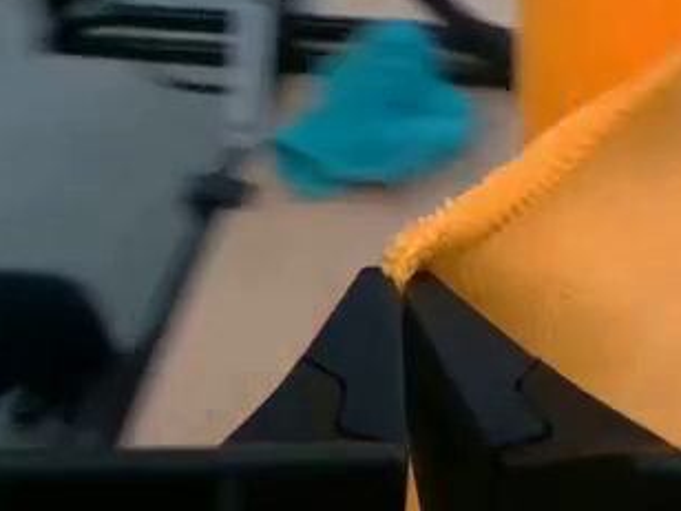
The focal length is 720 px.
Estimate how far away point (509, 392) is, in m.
0.068
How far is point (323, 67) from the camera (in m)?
0.714
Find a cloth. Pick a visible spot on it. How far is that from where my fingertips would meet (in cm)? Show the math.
Where the fingertips would meet: pixel (412, 297), depth ≈ 10.9 cm
Cloth: pixel (388, 124), depth ≈ 61.1 cm
Ahead = object depth - fingertip depth = 61.1 - 10.9 = 50.2 cm
Right of the fingertips ≈ 2.8 cm
Down from the fingertips ≈ -6.0 cm
Distance = √(ahead² + right² + down²) = √(50.2² + 2.8² + (-6.0)²) = 50.6 cm
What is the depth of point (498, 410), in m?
0.066
